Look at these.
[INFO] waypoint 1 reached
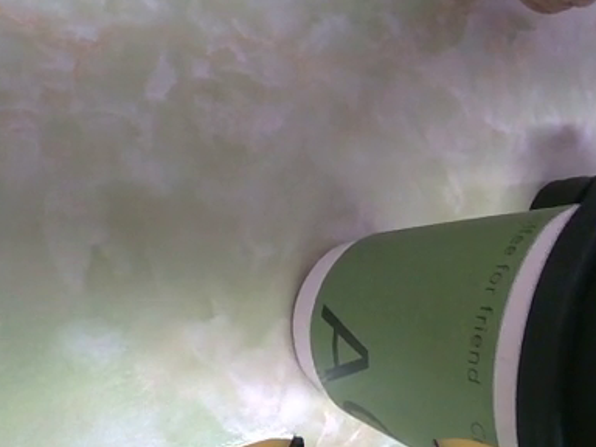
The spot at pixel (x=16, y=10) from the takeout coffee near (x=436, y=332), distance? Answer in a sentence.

My estimate is 136 millimetres.

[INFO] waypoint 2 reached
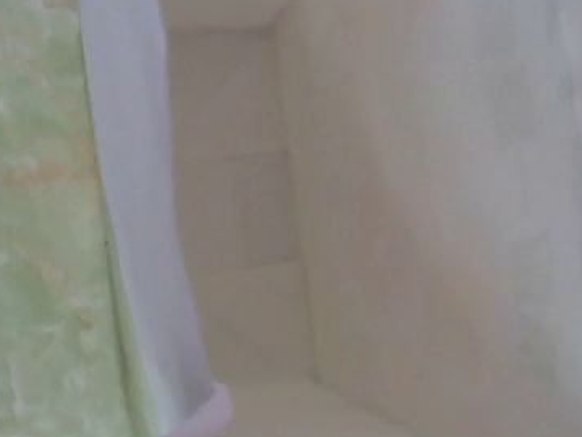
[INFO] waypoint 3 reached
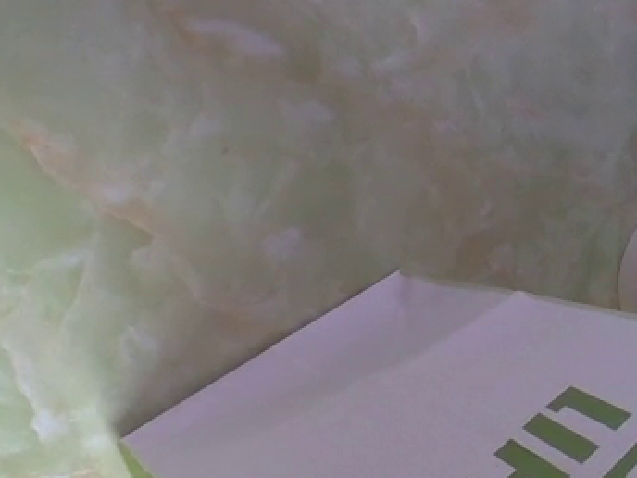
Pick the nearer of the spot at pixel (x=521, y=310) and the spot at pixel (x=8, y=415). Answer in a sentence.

The closer one is the spot at pixel (x=8, y=415).

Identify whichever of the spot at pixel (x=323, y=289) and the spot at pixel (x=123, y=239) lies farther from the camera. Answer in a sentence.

The farther one is the spot at pixel (x=323, y=289).

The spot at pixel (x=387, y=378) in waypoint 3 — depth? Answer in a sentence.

The spot at pixel (x=387, y=378) in waypoint 3 sits about 206 millimetres away.

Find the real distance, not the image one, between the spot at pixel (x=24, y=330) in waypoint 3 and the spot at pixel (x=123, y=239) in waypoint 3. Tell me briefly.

Best guess: 36 millimetres.

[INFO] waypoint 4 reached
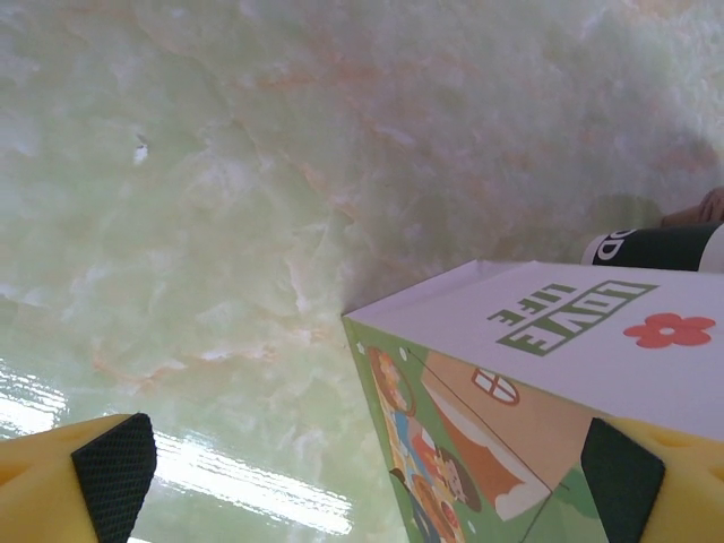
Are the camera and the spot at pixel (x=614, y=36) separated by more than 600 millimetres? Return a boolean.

false

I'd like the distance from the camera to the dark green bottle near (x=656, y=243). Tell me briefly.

Somewhere near 310 millimetres.

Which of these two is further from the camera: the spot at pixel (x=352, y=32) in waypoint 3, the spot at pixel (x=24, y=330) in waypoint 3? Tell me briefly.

Farther: the spot at pixel (x=352, y=32) in waypoint 3

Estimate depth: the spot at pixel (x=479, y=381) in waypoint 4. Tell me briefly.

160 millimetres.

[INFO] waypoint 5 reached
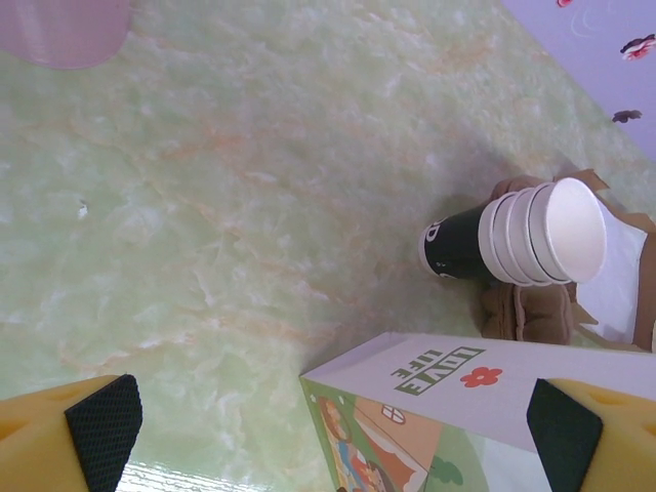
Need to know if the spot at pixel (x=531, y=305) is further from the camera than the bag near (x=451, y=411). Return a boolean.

true

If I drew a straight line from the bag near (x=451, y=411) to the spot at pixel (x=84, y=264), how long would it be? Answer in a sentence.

It's about 269 millimetres.

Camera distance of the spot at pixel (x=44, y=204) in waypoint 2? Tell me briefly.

Depth: 332 millimetres.

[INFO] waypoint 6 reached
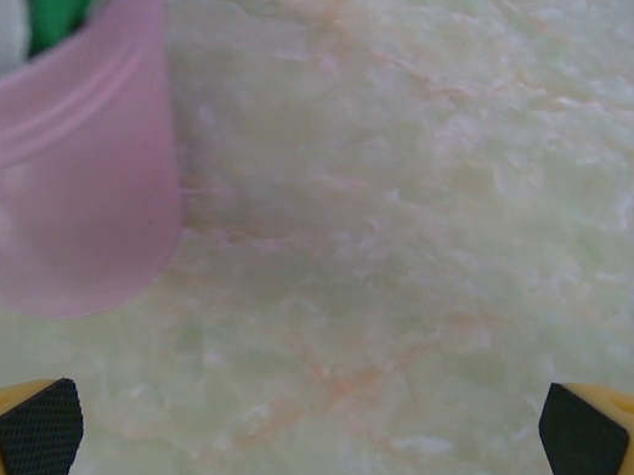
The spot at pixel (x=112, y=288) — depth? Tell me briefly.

About 204 millimetres from the camera.

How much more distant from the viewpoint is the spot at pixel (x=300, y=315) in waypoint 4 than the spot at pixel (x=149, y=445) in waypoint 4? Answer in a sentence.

My estimate is 168 millimetres.

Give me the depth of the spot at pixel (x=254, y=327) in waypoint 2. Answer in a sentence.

The spot at pixel (x=254, y=327) in waypoint 2 sits about 359 millimetres away.

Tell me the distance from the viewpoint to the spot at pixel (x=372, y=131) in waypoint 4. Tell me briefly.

Looks like 274 millimetres.

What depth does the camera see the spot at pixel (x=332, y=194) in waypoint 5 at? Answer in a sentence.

The depth is 407 millimetres.

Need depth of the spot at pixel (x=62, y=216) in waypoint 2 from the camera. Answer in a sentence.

Its depth is about 334 millimetres.

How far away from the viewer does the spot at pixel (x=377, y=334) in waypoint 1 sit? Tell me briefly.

Somewhere near 162 millimetres.

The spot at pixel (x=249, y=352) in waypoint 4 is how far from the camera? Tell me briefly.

251 millimetres, roughly.

